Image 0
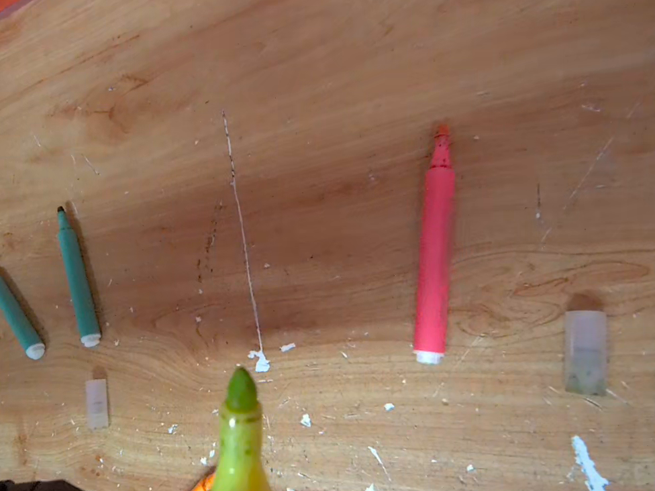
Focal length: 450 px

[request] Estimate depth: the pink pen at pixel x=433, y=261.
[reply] The depth of the pink pen at pixel x=433, y=261 is 0.256m.
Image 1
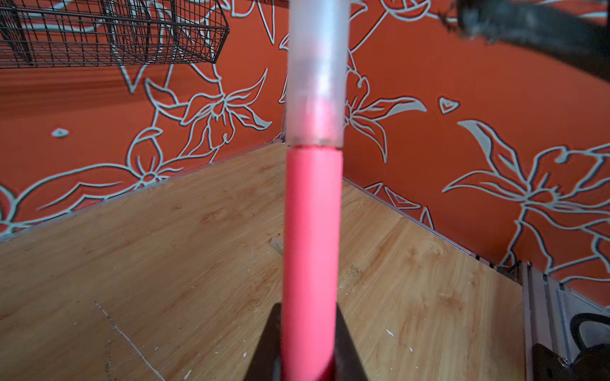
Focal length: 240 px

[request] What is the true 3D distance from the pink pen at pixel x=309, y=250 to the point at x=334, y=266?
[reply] The real-world distance between the pink pen at pixel x=309, y=250 and the point at x=334, y=266 is approximately 0.009m.
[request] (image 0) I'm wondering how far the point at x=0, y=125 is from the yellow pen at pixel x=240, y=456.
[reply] Between the yellow pen at pixel x=240, y=456 and the point at x=0, y=125, the distance is 0.506m.
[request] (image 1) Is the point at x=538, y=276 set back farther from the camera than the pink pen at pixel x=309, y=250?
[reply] yes
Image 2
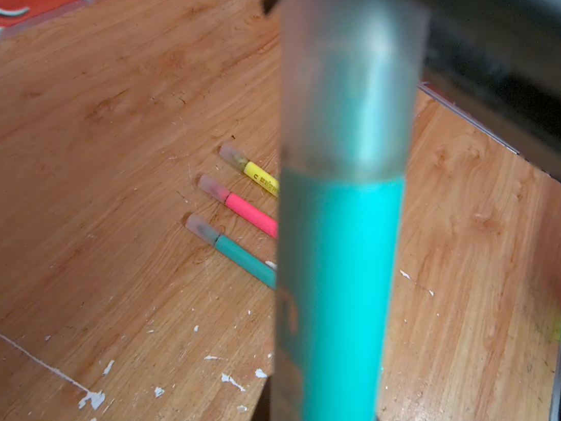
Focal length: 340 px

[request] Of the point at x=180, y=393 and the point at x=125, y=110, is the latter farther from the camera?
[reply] yes
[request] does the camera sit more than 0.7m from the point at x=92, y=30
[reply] no
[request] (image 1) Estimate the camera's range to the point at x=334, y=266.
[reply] Along the camera's viewing axis, the point at x=334, y=266 is 0.063m out.
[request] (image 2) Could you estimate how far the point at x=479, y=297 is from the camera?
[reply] Measured from the camera, the point at x=479, y=297 is 0.374m away.
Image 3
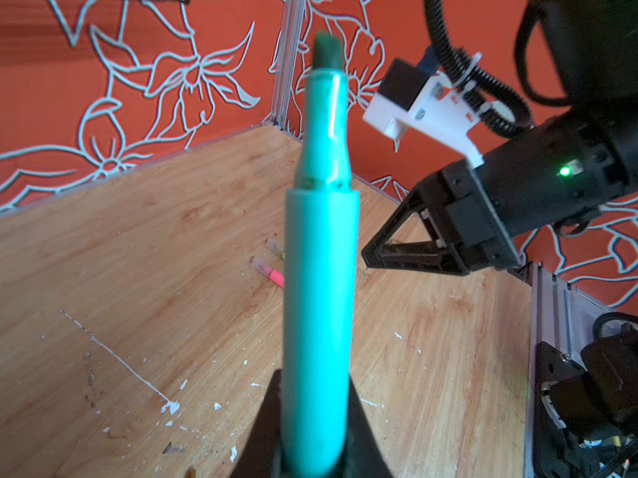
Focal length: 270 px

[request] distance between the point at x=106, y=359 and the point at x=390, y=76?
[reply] From the point at x=106, y=359 to the point at x=390, y=76 it is 0.382m.
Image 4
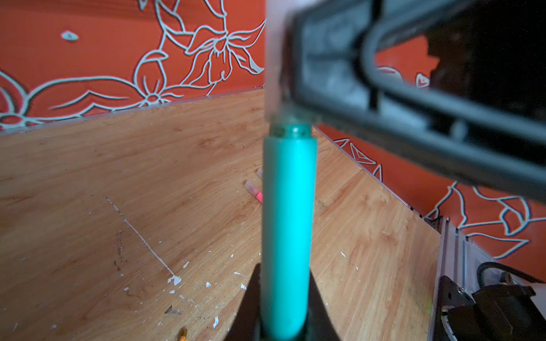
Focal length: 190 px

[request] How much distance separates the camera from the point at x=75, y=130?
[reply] The distance between the lens and the point at x=75, y=130 is 0.366m.
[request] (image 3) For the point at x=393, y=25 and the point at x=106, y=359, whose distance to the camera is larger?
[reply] Comparing the point at x=393, y=25 with the point at x=106, y=359, the object at greater depth is the point at x=393, y=25.
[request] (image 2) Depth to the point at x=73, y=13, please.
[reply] The point at x=73, y=13 appears at a camera distance of 0.462m.
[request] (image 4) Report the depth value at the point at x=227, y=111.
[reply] The z-distance from the camera to the point at x=227, y=111 is 0.566m.
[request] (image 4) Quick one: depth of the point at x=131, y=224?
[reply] The camera's distance to the point at x=131, y=224 comes out to 0.297m.
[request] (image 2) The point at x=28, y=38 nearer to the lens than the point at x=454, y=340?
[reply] no
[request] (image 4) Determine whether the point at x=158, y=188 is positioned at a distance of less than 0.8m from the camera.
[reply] yes
